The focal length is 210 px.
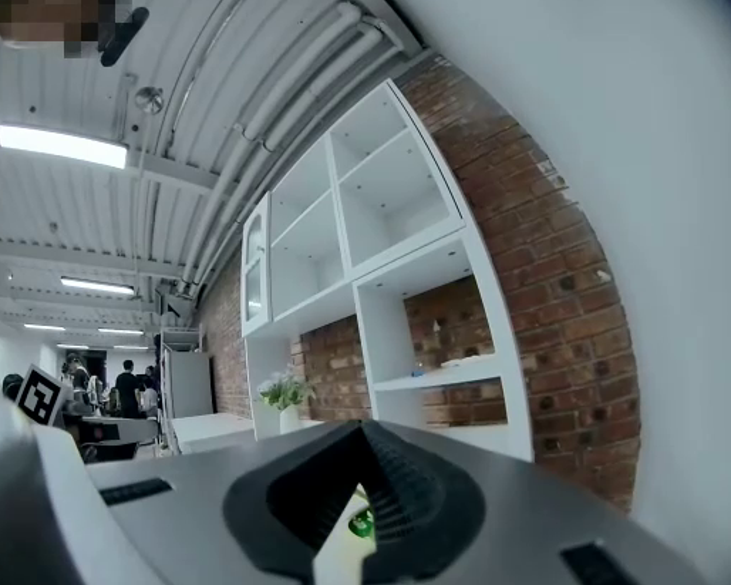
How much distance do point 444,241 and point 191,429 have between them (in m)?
1.91

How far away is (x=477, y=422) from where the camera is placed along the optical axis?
1.688 ft

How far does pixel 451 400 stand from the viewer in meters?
0.58

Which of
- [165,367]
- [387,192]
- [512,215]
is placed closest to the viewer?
[512,215]

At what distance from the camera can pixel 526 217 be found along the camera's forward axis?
0.53 m

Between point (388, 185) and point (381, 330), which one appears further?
point (388, 185)

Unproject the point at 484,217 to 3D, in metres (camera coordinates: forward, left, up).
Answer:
(0.612, -0.368, 0.241)

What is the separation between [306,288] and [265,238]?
0.27 m

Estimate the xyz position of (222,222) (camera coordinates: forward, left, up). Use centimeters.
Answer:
(173.0, 130.6, 66.9)

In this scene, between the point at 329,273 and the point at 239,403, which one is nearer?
the point at 329,273

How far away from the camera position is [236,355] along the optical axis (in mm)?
1738

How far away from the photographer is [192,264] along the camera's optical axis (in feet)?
7.08

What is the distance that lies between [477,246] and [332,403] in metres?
0.87

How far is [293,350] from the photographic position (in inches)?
44.70

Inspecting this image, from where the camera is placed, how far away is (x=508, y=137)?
58.0cm

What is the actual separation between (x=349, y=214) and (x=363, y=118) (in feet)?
1.38

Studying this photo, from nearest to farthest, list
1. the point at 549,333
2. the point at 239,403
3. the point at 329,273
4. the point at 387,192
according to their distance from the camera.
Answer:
the point at 549,333
the point at 387,192
the point at 329,273
the point at 239,403

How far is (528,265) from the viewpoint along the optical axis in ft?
1.69

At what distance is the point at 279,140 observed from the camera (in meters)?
1.20

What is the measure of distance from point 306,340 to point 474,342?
0.81 meters

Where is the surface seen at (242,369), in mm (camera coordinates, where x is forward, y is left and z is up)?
(1620, 1070, -650)

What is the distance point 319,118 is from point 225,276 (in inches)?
77.49

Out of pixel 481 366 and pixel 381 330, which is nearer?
pixel 481 366
